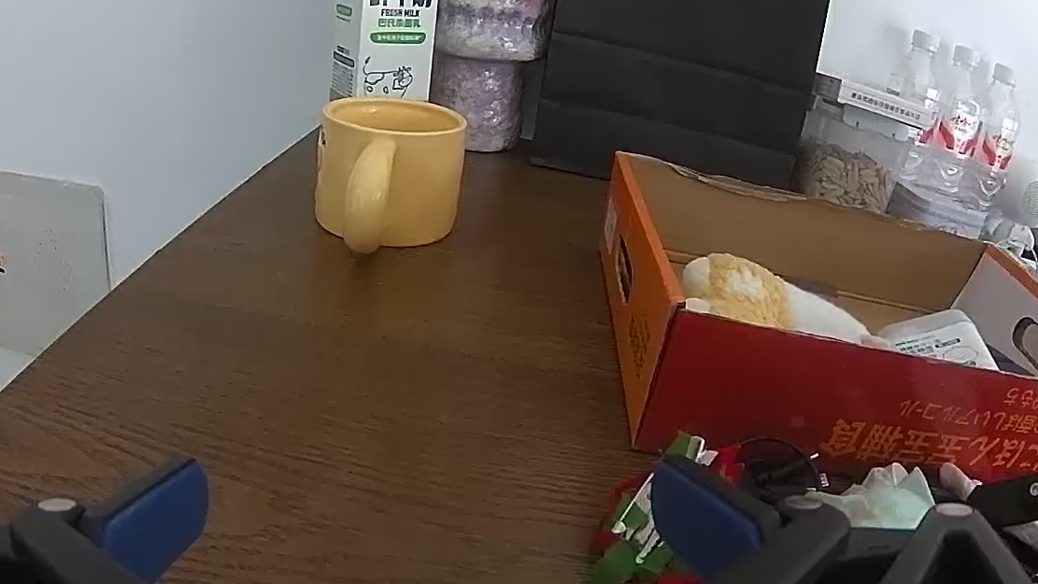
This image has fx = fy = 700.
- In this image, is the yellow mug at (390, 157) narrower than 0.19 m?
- Yes
